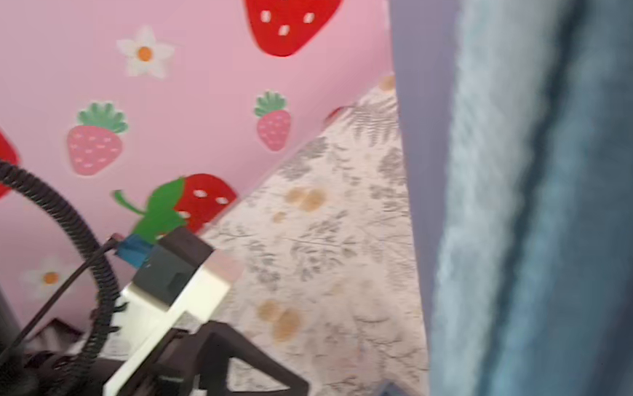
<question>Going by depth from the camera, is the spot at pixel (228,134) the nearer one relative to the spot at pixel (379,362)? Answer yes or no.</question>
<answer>no</answer>
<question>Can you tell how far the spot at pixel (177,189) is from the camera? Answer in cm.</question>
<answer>82</answer>
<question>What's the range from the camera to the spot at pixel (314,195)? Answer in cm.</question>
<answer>73</answer>
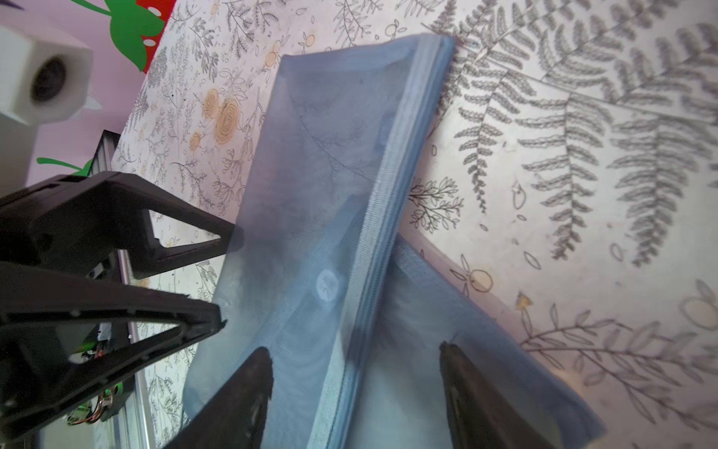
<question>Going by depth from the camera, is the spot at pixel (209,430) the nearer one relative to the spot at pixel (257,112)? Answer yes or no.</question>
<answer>yes</answer>
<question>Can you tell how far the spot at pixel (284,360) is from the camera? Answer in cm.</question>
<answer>15</answer>
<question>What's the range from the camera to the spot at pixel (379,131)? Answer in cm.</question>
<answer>14</answer>
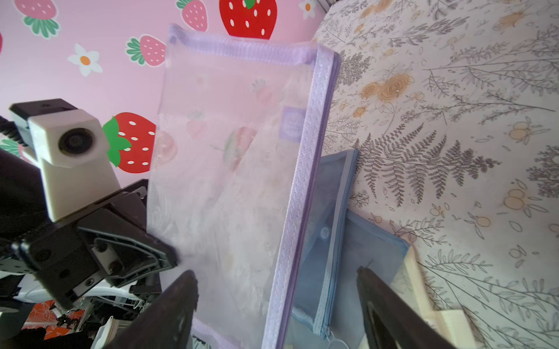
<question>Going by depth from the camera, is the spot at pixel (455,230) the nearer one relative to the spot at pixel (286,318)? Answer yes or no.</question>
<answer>no</answer>
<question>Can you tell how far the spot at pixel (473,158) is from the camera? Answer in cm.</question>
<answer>19</answer>
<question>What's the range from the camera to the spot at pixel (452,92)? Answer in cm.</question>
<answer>23</answer>
